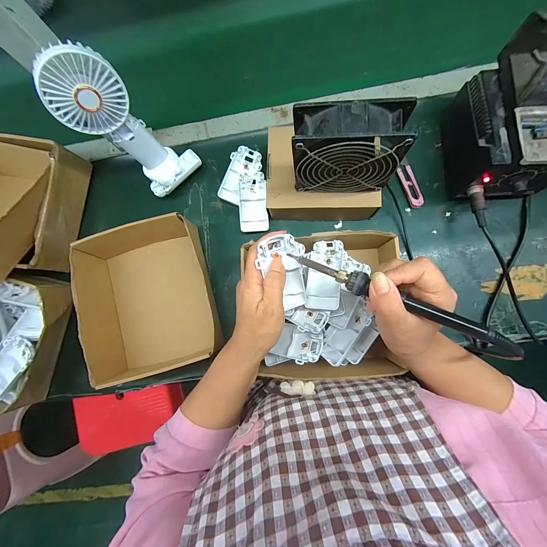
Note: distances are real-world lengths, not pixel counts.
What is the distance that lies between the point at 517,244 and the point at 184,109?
622 mm

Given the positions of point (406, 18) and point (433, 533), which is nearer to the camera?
point (433, 533)

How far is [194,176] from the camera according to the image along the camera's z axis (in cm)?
43.6

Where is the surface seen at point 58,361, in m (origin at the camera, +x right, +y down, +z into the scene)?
(-0.372, 0.153, 0.436)

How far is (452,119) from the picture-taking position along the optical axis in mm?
375

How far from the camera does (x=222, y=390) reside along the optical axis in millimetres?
285

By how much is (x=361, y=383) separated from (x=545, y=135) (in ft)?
1.172

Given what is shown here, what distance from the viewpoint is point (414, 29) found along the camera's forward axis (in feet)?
1.572

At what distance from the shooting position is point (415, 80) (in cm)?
41.6

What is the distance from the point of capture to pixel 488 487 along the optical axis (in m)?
0.183

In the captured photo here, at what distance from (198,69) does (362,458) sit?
661 millimetres

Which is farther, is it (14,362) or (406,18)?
(406,18)

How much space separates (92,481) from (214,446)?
55.71 inches

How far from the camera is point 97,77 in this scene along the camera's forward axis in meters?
0.288

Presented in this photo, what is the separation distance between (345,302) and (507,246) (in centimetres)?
26.5

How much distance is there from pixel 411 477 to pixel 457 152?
1.357 ft

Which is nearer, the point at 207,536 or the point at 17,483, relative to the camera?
the point at 207,536

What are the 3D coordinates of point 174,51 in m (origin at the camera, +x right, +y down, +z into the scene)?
(-0.187, -0.419, 0.475)

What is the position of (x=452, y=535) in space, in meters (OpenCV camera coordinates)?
(0.112, 0.165, 0.158)

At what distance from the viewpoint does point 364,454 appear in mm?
212

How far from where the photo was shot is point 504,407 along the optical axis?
27.1cm

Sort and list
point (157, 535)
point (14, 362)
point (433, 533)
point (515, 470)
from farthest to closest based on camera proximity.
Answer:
point (14, 362) → point (157, 535) → point (515, 470) → point (433, 533)

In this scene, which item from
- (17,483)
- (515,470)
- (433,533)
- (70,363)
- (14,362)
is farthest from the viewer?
(17,483)
